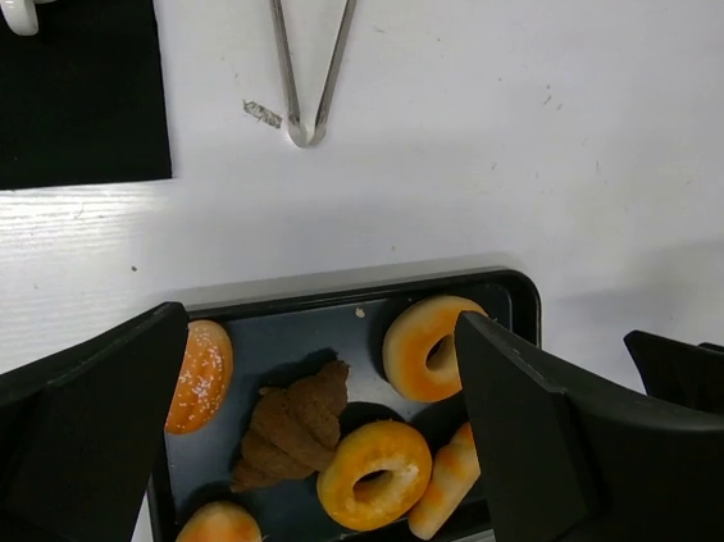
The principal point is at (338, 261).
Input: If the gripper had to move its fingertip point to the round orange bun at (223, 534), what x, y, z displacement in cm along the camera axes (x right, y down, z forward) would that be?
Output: [-7.8, 18.4, 21.7]
